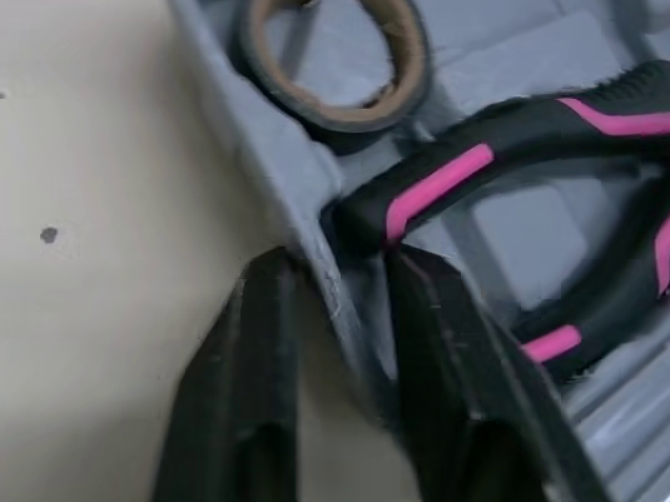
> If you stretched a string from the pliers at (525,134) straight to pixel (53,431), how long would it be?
Close to 10.8 centimeters.
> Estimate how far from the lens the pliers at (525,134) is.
10.3 centimeters.
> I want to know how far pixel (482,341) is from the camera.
Depth: 6.6 centimeters.
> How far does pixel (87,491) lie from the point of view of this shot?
It's about 8.6 centimeters away.
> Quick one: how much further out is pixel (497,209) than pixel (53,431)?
The gap is 2.5 centimeters.
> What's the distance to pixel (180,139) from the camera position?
It's about 9.6 centimeters away.
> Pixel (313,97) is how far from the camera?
About 9.6 centimeters from the camera.
